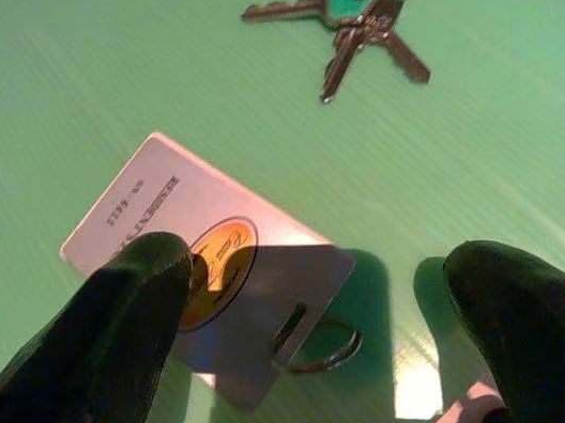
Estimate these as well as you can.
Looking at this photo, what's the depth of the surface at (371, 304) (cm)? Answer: 11.9 cm
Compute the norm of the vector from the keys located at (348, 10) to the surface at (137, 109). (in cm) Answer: 8.3 cm
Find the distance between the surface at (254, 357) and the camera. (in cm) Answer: 11.4 cm
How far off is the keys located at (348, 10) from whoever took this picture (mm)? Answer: 149 mm
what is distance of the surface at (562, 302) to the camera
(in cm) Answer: 6.7 cm
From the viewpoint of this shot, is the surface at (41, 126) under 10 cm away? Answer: No
